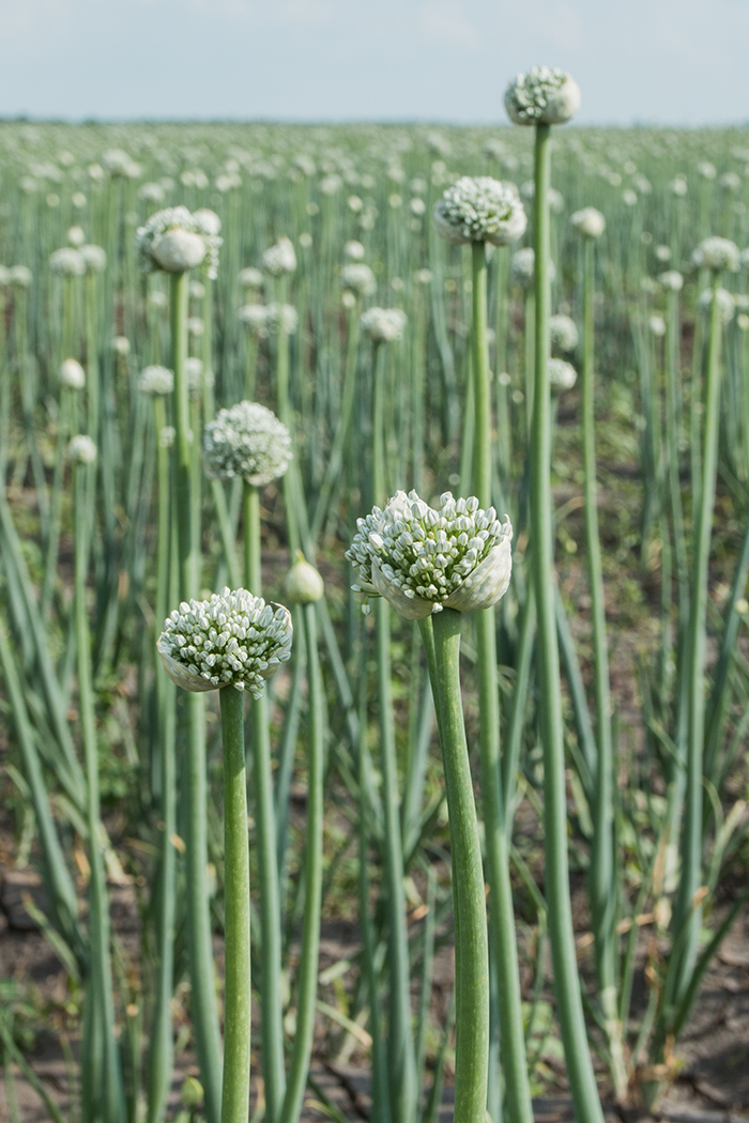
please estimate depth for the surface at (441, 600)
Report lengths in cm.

63.6 cm

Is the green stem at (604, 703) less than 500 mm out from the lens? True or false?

false

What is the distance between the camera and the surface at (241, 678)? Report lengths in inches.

26.5 in

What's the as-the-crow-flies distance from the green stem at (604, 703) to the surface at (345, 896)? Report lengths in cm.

54.5 cm

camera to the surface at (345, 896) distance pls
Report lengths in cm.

164.0 cm

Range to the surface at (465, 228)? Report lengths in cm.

95.5 cm

